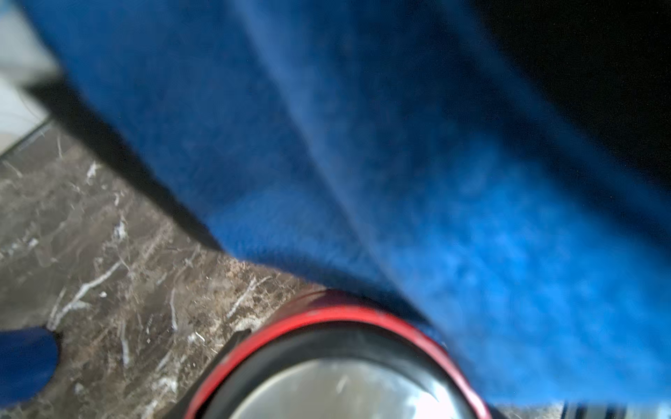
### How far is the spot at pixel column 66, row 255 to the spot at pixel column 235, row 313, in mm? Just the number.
208

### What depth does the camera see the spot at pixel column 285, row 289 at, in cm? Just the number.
27.8

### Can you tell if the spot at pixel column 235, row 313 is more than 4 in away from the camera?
yes

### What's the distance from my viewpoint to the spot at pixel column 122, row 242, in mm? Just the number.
281

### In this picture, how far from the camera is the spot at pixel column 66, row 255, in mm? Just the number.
272

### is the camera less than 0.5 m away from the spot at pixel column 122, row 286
yes

